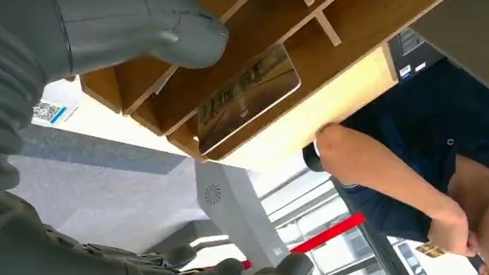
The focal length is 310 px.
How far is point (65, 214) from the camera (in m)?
2.29
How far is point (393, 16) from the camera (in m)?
0.14
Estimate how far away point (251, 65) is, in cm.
15.6
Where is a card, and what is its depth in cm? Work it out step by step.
Position in the image: (250, 97)
Opposite edges: (197, 130), (291, 61)
Size in the image = √((291 − 197)² + (130 − 61)²) = 117 px
Physical size ≈ 5.6 cm
Depth = focal length × physical size / size in the image = 310 × 5.6 / 117 = 14.8 cm
